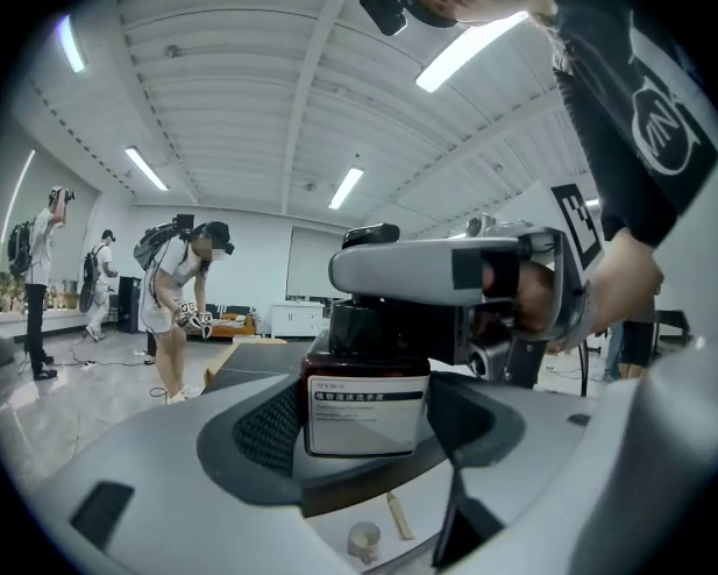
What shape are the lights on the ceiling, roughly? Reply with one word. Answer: Rectangular
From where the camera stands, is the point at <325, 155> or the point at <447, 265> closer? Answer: Closer: the point at <447, 265>
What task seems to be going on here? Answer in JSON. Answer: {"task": "handling a dark pump bottle with a hand-held gripper"}
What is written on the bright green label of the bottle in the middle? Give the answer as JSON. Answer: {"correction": "The label on the bottle is not bright green; it is whitish with a dark strip carrying Chinese characters."}
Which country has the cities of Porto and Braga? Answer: Portugal
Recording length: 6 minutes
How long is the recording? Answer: The recording is 6 minutes long.
